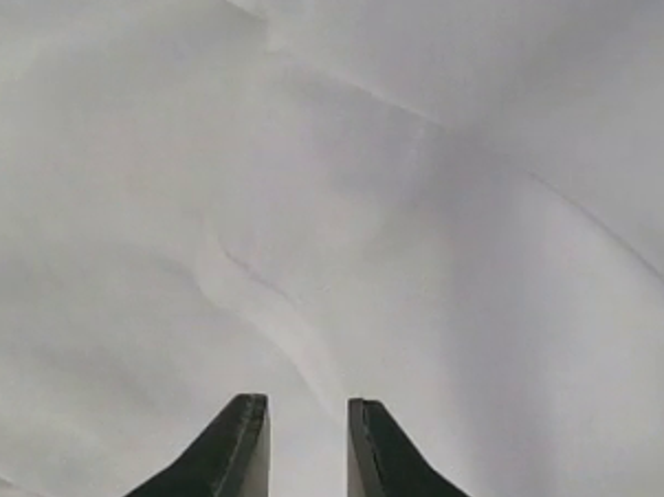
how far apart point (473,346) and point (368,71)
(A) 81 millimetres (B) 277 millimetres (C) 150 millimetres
A
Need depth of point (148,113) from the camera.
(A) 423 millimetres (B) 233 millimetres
B
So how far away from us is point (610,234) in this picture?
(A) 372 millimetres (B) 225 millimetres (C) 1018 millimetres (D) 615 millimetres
B
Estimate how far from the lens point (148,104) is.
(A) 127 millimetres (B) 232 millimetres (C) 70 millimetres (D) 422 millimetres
B
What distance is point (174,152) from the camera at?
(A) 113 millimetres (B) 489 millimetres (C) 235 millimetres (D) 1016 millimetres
C
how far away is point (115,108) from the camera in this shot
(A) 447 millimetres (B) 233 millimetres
B
